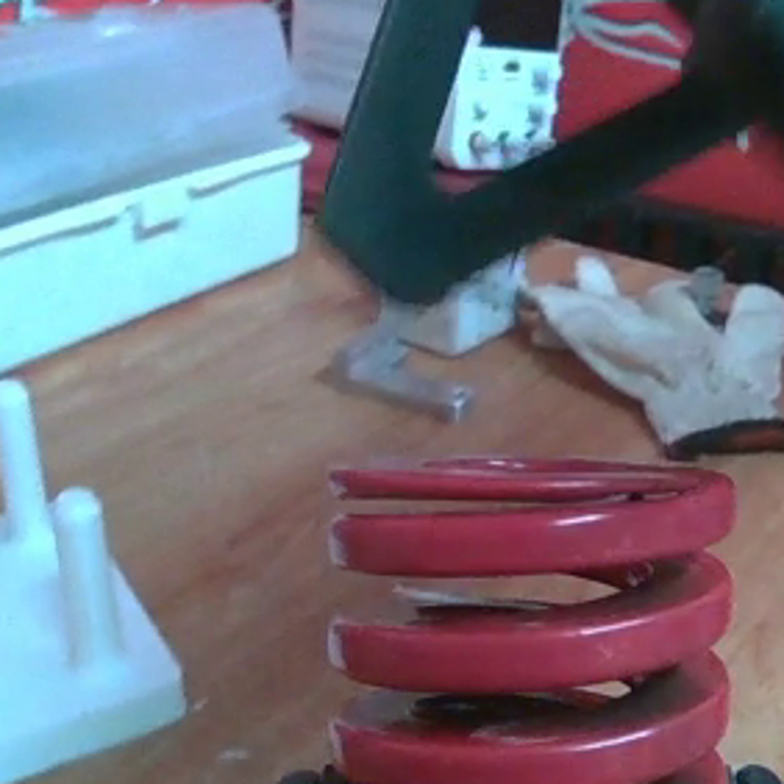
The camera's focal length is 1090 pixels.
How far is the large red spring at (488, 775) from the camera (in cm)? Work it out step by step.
Actual span ≈ 2.4 cm
Edge pixels: (346, 775), (727, 775)
Apparent span = 727 − 346 = 381 px
Distance from the camera = focal length × actual span / apparent span = 1090 × 2.4 / 381 = 6.9 cm
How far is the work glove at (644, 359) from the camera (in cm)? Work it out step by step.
Actual span ≈ 12.9 cm
Edge pixels: (537, 341), (778, 383)
Apparent span = √((778 − 537)² + (383 − 341)²) = 245 px
Distance from the camera = focal length × actual span / apparent span = 1090 × 12.9 / 245 = 57.4 cm
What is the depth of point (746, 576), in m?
0.42
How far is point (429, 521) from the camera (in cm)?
6.6
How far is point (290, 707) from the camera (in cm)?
34.1
